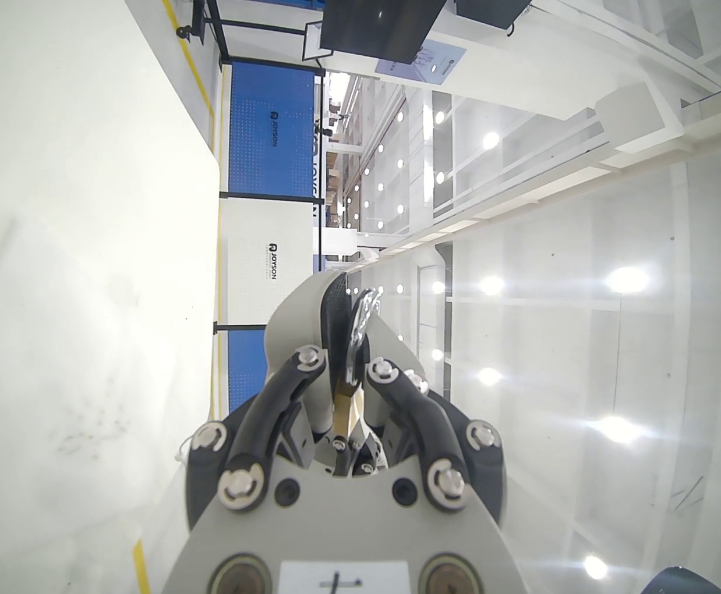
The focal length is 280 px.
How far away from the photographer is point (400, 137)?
6.517 m

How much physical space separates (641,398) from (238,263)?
5419 millimetres

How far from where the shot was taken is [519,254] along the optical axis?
15.932 feet

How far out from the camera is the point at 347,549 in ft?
0.166

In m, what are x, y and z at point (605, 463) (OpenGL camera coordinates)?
(3.476, -2.355, -3.720)

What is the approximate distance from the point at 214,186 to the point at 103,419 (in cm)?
49.5

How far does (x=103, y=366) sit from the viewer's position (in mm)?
244

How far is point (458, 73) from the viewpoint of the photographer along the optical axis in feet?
10.102

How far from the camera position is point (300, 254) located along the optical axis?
122.00 inches

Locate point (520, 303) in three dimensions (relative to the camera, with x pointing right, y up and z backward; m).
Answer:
(2.725, -0.120, -4.757)

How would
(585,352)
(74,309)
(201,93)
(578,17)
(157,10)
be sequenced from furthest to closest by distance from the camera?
(585,352) > (578,17) > (201,93) > (157,10) > (74,309)

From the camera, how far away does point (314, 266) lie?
126.39 inches

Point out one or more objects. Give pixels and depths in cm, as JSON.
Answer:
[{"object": "silver shackle", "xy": [359, 322], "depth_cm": 11.2}]

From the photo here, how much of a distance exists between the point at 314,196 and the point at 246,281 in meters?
1.209

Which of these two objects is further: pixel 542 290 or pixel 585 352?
pixel 542 290

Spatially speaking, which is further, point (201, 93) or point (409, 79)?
point (409, 79)

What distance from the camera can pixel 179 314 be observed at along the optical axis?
43.4 cm

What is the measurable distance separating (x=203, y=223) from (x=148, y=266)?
23.5 cm
